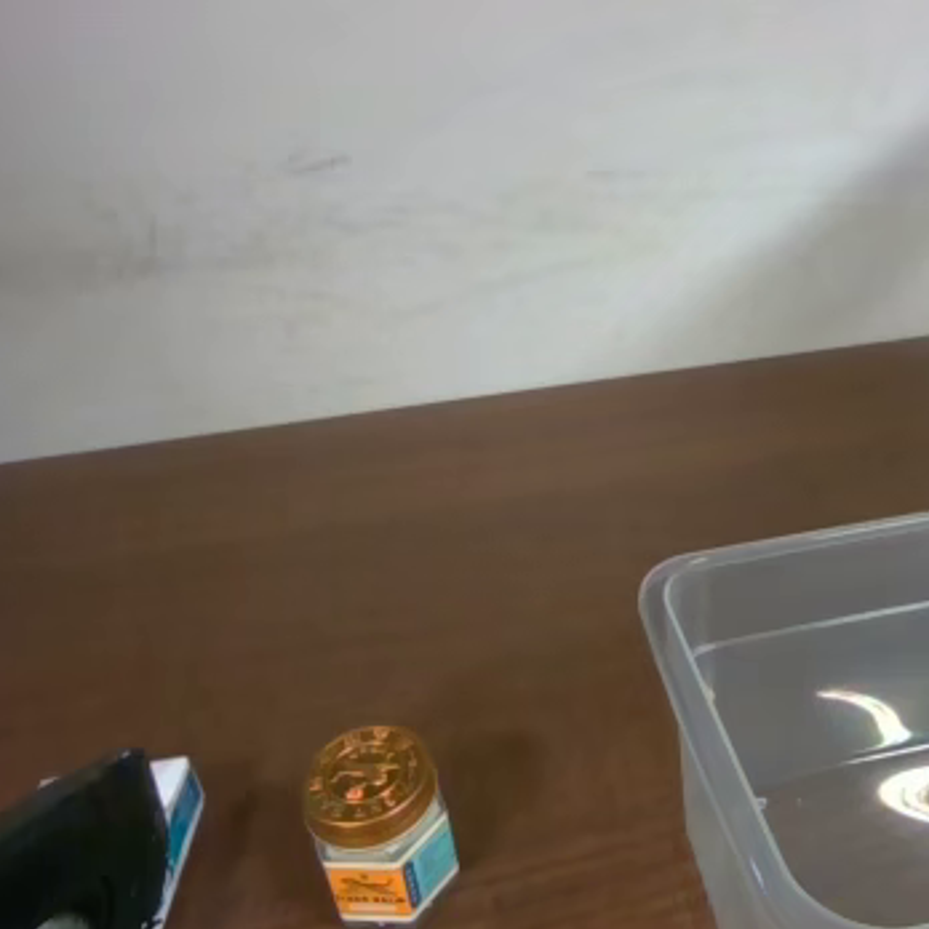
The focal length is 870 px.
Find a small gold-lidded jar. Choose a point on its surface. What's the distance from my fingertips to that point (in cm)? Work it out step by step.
Where the fingertips would meet: pixel (581, 789), depth ≈ 9.5 cm
Small gold-lidded jar: pixel (377, 815), depth ≈ 24.6 cm
Forward = object depth - fingertip depth = 24.6 - 9.5 = 15.1 cm
Right of the fingertips ≈ -6.0 cm
Down from the fingertips ≈ 6.1 cm
Distance = √(forward² + right² + down²) = √(15.1² + (-6.0)² + 6.1²) = 17.4 cm
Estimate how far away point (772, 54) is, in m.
0.558
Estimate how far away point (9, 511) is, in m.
0.522
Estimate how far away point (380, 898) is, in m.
0.259
